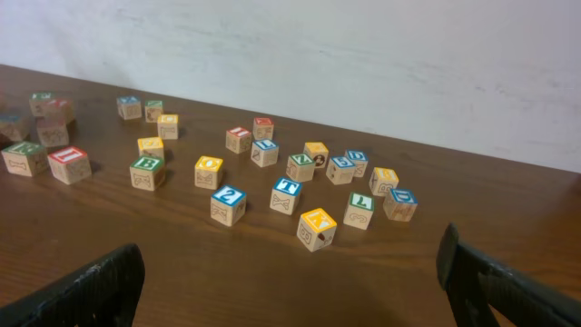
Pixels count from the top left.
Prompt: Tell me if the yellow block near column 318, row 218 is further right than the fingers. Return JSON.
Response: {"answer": true}

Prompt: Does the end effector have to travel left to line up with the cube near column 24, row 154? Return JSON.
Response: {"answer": true}

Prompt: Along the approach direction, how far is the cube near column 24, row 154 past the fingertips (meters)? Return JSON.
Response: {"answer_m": 0.238}

